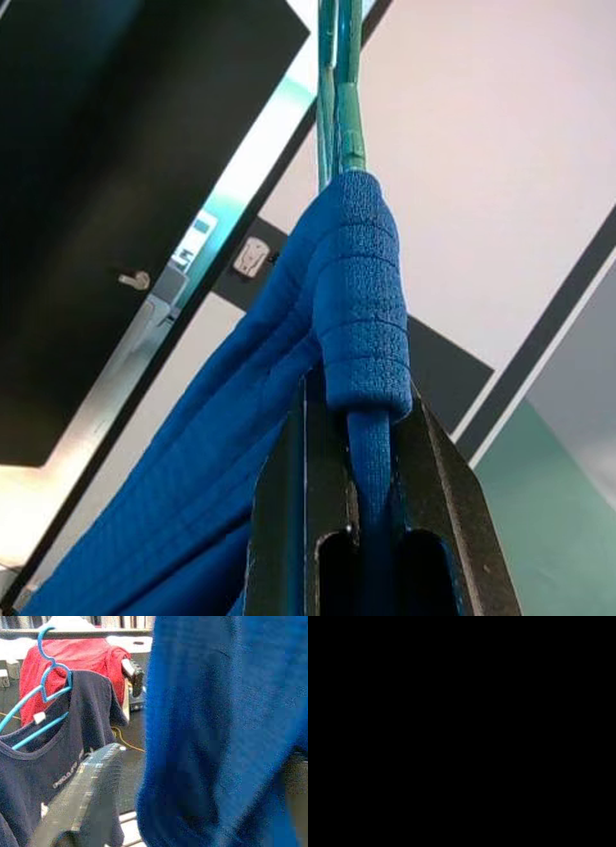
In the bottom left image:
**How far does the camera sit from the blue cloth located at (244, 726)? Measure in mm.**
93

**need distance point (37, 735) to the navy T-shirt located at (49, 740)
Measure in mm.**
31

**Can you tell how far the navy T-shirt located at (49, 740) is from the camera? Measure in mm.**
520

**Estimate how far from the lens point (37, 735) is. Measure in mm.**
491

